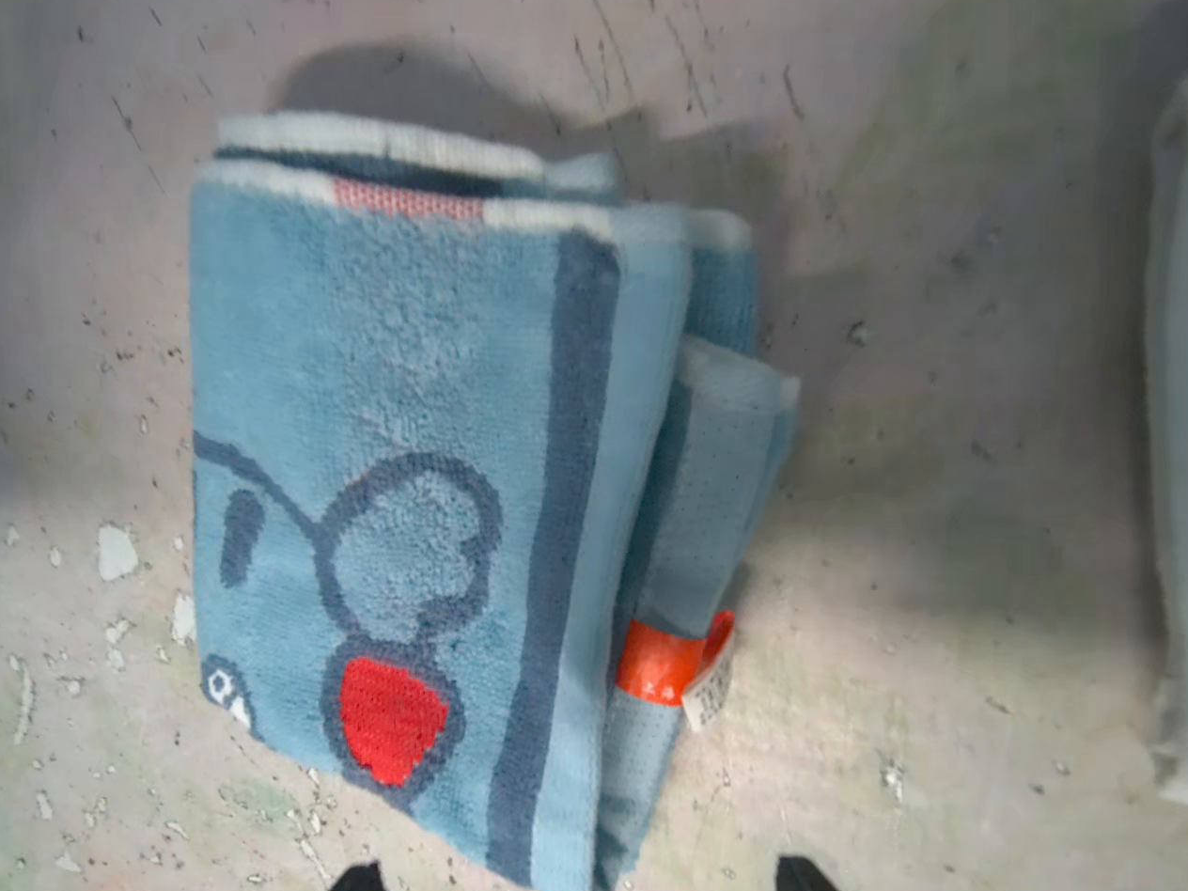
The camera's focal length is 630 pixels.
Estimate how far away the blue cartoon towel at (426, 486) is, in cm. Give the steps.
True size ≈ 13.8 cm
Endpoints: (324, 767), (546, 162)
Size in pixels = √((546 − 324)² + (767 − 162)²) = 644 px
Distance = focal length × true size / size in pixels = 630 × 13.8 / 644 = 13.5 cm
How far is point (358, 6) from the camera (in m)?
0.152
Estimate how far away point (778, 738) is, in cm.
14.9
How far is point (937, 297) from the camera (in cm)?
12.1
